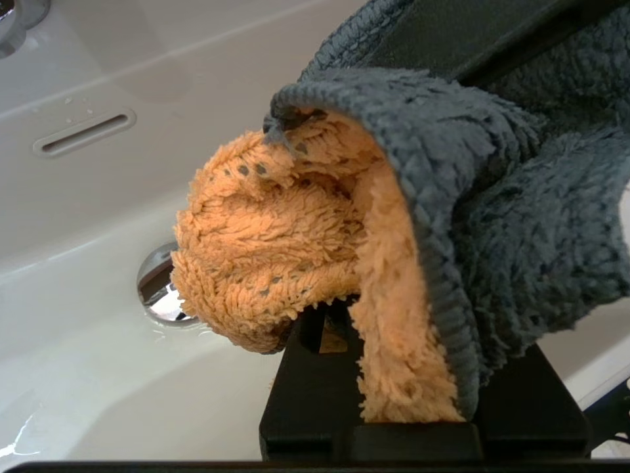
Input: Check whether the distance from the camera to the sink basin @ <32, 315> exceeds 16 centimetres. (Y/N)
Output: Y
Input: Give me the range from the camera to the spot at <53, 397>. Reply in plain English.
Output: The estimated depth of the spot at <53, 397> from the camera is 34.5 centimetres.
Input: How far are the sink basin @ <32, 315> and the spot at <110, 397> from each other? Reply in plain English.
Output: The spot at <110, 397> lies at a distance from the sink basin @ <32, 315> of about 9.2 centimetres.
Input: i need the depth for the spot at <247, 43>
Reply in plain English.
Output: The distance from the camera to the spot at <247, 43> is 35.6 centimetres.
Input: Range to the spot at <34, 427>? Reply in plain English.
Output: The distance from the camera to the spot at <34, 427> is 33.8 centimetres.
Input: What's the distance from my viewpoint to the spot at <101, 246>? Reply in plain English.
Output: The distance between the lens and the spot at <101, 246> is 37.7 centimetres.
